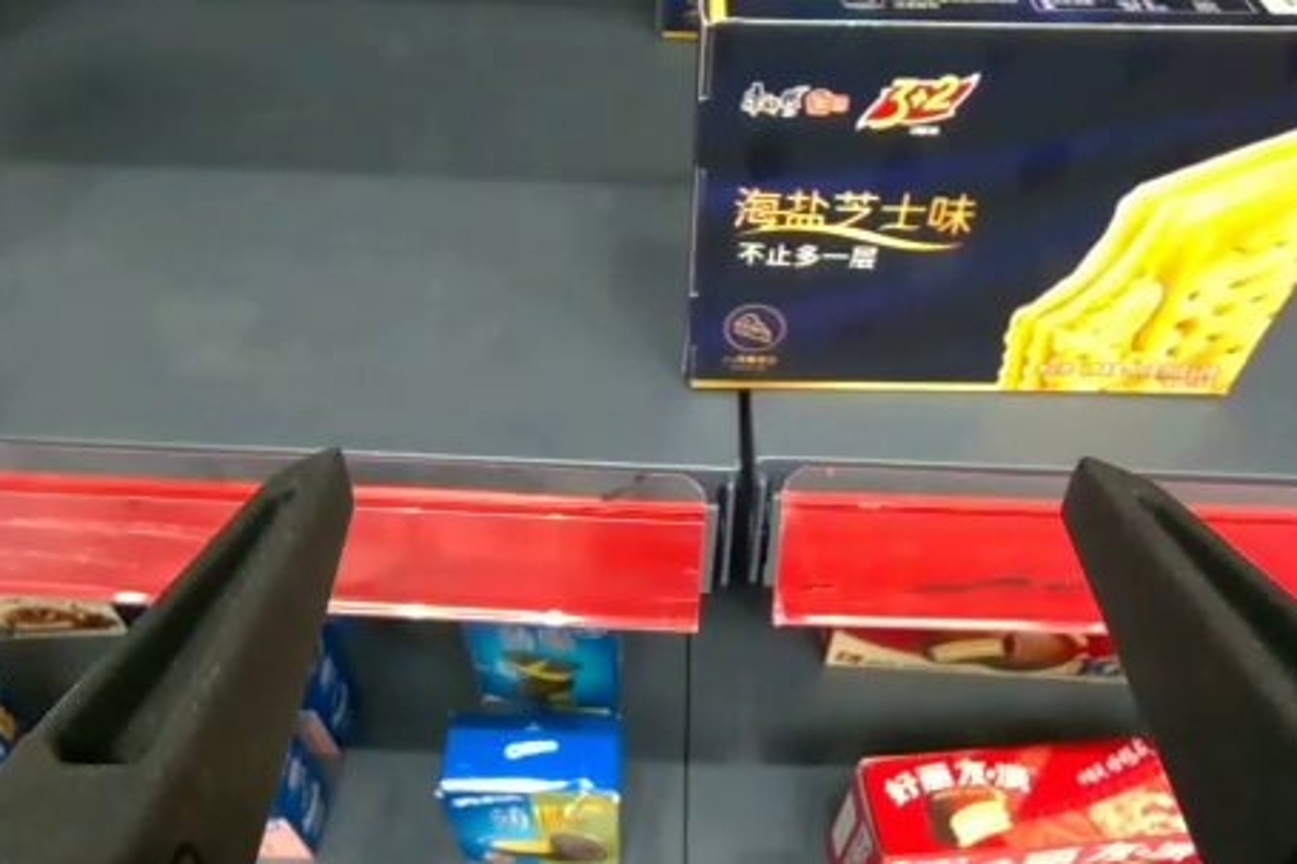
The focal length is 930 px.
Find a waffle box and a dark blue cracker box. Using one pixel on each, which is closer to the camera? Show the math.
Waffle box: pixel (1030, 186), depth ≈ 22.0 cm
Dark blue cracker box: pixel (528, 785), depth ≈ 48.9 cm
Comparison: 22.0 < 48.9
Closer: waffle box
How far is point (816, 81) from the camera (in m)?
0.20
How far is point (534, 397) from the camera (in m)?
0.27
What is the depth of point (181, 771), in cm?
7.6
